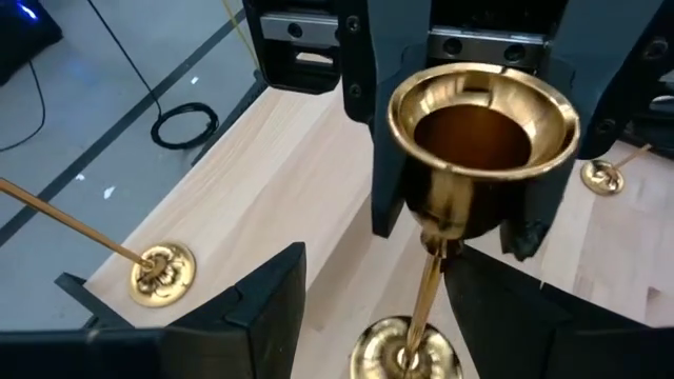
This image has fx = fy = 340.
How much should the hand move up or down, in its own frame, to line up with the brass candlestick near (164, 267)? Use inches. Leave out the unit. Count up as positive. -5.0
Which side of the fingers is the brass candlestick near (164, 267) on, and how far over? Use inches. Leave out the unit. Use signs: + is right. -7.2
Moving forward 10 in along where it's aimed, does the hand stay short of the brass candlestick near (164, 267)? No
